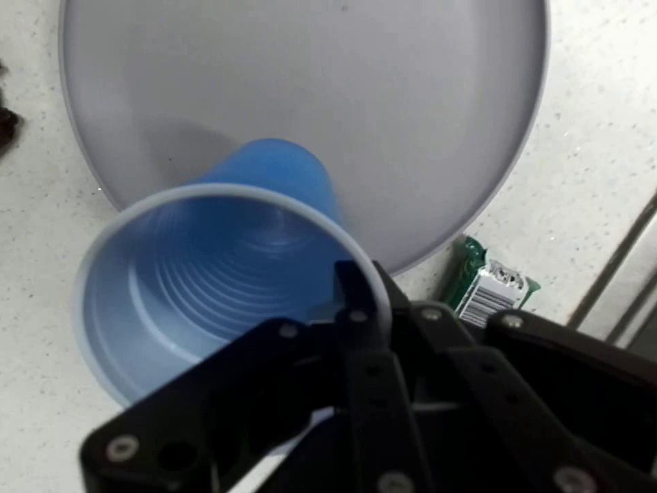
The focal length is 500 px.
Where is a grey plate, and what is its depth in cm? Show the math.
Position in the image: (393, 83)
Edges: (77, 136), (525, 136)
Apparent size = 525 - 77 = 448 px
True size: about 25.8 cm
Depth = focal length * true size / apparent size = 500 * 25.8 / 448 = 28.8 cm
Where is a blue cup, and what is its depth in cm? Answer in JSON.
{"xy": [210, 259], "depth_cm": 21.7}
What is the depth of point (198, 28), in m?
0.280
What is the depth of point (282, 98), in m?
0.291
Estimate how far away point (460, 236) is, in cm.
31.6
